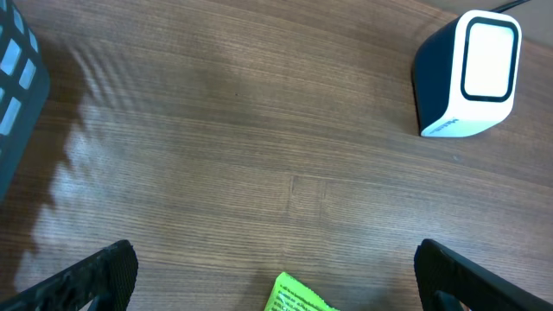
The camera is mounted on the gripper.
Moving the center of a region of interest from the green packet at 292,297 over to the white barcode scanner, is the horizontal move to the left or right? right
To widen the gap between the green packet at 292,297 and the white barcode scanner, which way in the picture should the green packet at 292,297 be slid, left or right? left
